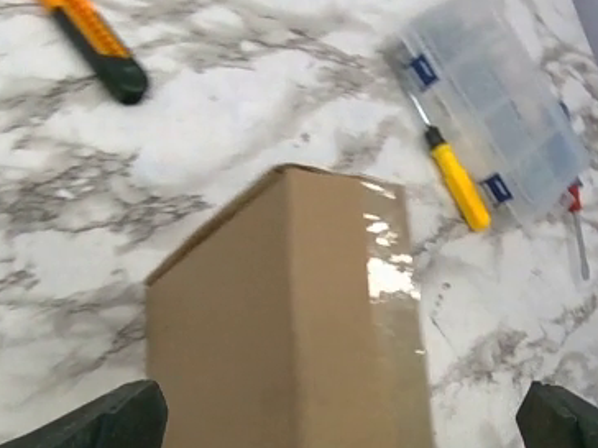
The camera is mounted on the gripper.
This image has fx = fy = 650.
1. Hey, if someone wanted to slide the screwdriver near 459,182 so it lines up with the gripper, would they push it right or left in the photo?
Left
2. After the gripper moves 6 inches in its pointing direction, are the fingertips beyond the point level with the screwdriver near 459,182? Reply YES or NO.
NO
